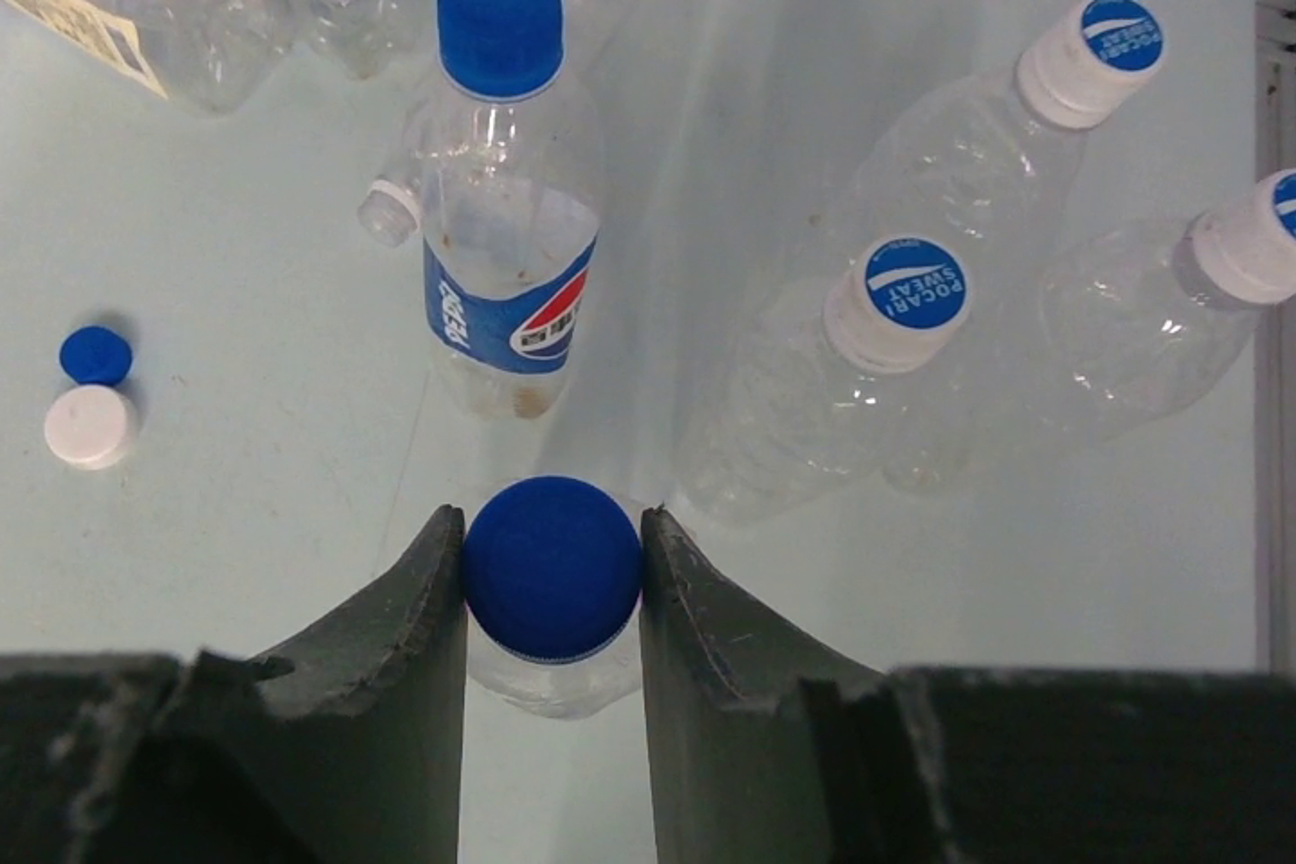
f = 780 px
- If the white cap located at (90, 418) shifted slightly left in the frame, would the horizontal distance between the white cap located at (90, 418) and the blue cap located at (551, 566) shrink?
a) no b) yes
- a)
- After a left-right mirror of this image, would the bottle located at (197, 49) sit in the left or right half?
a) left b) right
- b)
- Dragging the mouse pointer from the blue cap located at (551, 566) to the bottle located at (197, 49) in this image, which way would it move, left or right?
a) left b) right
- a)
- If a cord tied at the lens exactly reached the white cap located at (90, 418), would it be too short for the blue cap located at (551, 566)?
a) no b) yes
- a)
